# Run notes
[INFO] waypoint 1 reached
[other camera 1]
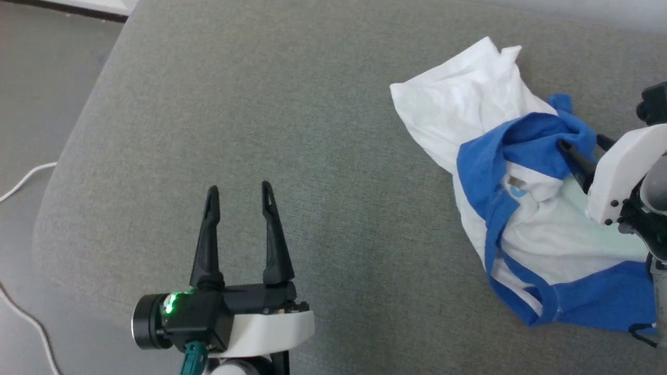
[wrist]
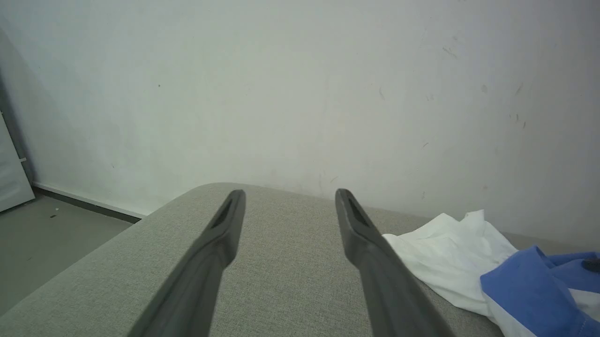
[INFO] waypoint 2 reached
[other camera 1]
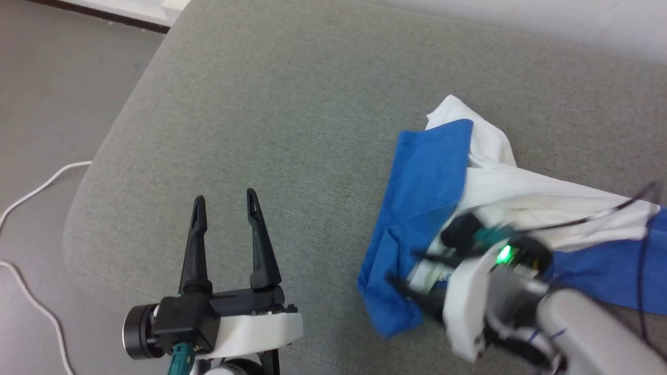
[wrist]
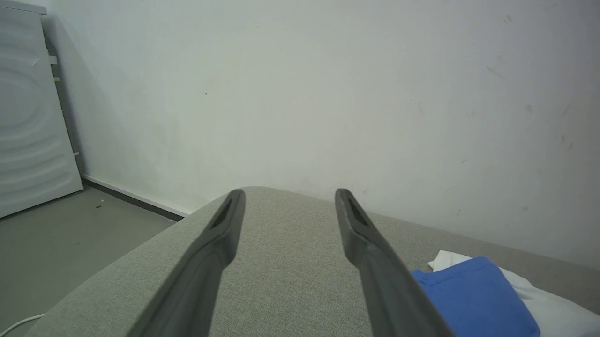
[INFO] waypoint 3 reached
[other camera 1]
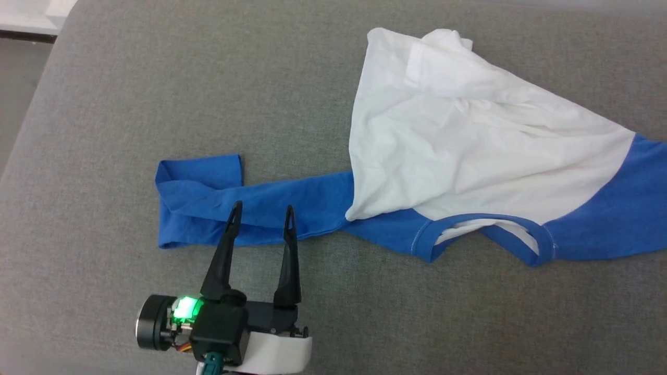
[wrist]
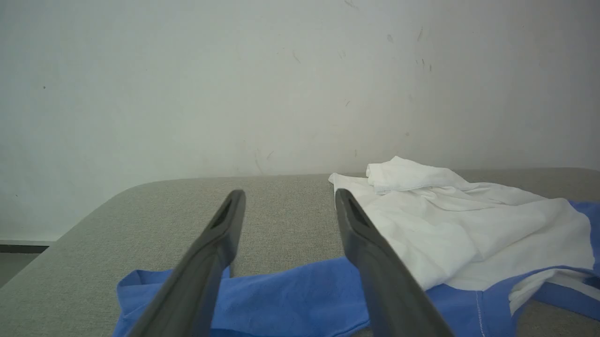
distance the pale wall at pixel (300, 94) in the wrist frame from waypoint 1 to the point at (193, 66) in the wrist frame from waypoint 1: 0.32 meters.
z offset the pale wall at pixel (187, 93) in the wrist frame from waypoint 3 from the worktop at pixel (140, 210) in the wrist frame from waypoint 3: 0.16 meters.
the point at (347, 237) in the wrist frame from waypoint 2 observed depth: 0.08 meters.
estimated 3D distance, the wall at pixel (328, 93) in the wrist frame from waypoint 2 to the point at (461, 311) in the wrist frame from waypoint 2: 0.51 meters.
